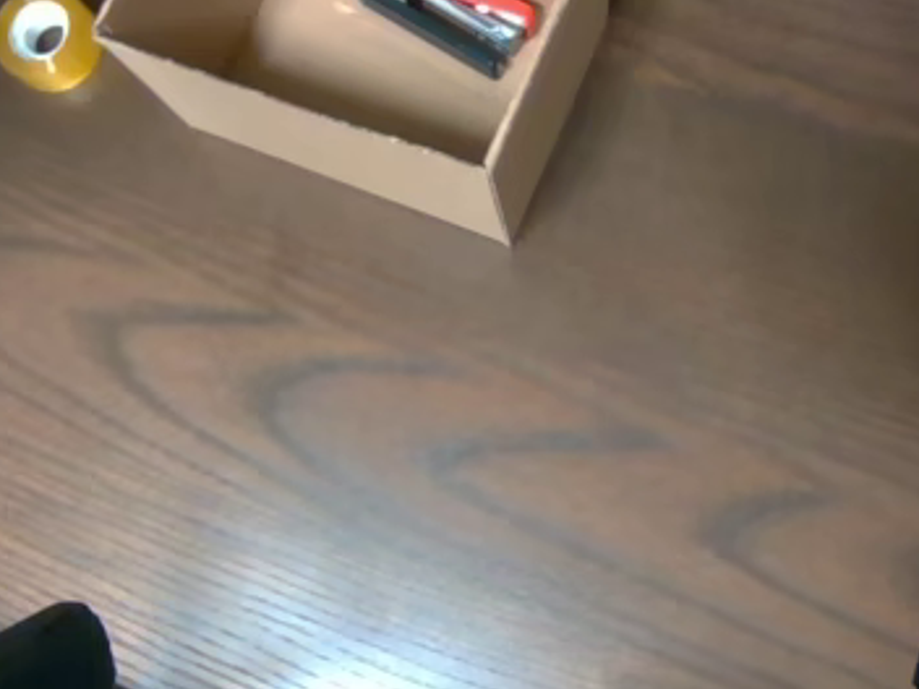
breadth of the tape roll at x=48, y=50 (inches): 2
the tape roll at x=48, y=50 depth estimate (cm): 47
